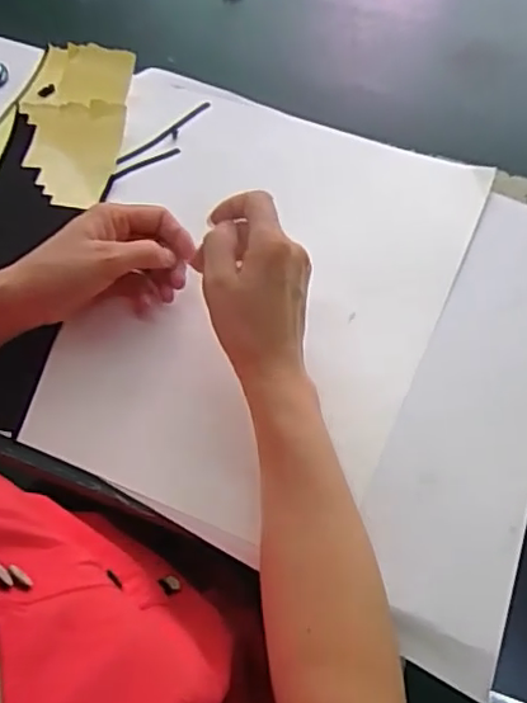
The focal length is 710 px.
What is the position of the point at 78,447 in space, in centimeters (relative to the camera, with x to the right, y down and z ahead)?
(-13.1, 6.9, 49.6)

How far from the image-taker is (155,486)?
47.5 centimetres

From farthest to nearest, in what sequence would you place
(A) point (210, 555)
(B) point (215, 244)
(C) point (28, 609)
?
(A) point (210, 555) > (B) point (215, 244) > (C) point (28, 609)

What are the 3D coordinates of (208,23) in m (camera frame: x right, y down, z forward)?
(-0.058, -0.347, 0.769)

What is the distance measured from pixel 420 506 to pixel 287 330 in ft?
0.482

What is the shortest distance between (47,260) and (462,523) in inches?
13.04

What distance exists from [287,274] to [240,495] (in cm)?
14.8

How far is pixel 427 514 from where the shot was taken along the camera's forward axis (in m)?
0.460

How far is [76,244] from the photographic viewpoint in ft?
1.638

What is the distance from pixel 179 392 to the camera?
50.5 cm

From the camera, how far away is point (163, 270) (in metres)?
0.555

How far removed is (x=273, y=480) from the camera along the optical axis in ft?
1.382

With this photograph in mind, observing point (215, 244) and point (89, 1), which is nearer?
point (215, 244)

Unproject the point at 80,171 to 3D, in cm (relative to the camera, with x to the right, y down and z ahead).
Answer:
(-16.0, -15.5, 62.5)

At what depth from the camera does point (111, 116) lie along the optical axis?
0.643m

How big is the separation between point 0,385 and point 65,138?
0.227 m

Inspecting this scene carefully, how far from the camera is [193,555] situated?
53.0 centimetres

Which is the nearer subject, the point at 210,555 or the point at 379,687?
the point at 379,687

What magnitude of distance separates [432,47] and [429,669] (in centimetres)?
58.2

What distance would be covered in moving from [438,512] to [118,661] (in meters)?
0.246

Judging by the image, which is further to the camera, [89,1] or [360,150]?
[89,1]

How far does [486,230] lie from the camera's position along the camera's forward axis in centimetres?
57.4

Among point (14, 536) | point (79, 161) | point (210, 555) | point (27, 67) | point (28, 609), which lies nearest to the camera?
point (28, 609)
